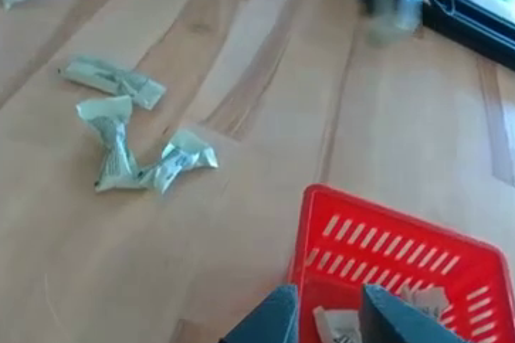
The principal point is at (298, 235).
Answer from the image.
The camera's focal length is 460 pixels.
what's the x/y/z offset of the pale green wrapper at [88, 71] from the fingertips in cm? camera axes: x right, y up, z backward
=> (-13.4, 11.4, -16.6)
